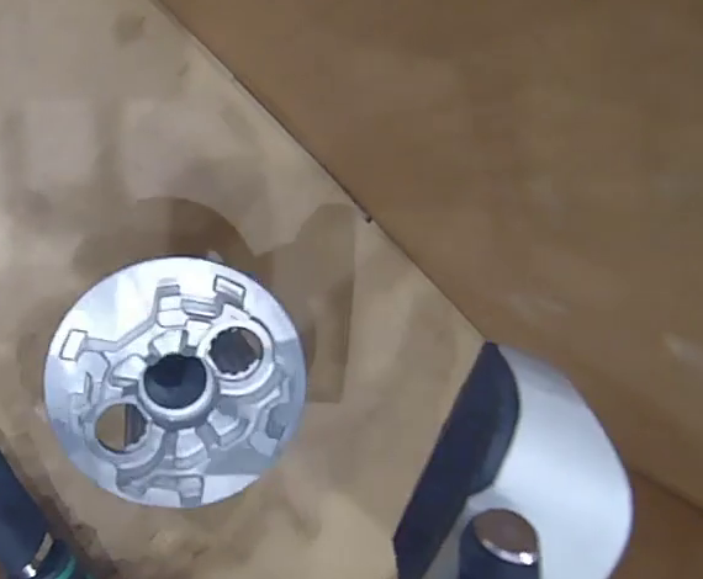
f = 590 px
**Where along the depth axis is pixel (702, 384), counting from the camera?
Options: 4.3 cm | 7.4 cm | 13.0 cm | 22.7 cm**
13.0 cm

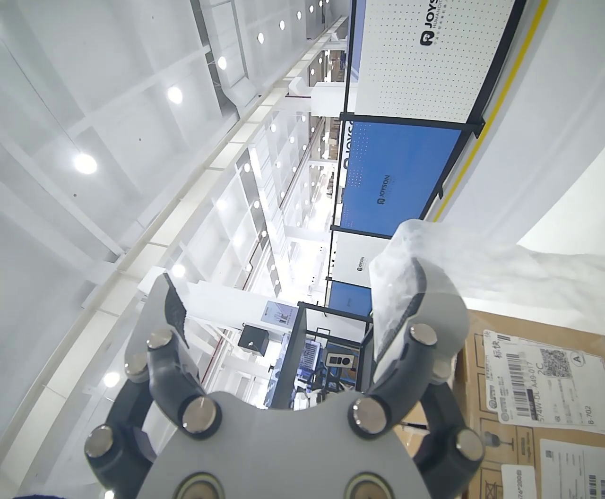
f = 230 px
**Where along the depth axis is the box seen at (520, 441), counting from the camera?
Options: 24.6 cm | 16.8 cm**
16.8 cm

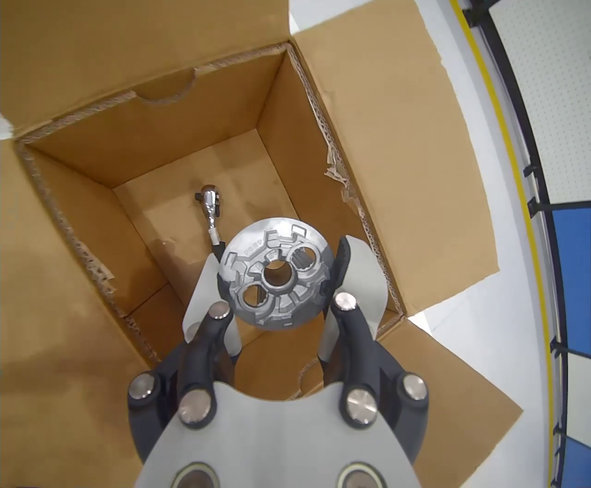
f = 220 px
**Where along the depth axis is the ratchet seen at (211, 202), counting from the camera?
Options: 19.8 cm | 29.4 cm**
29.4 cm

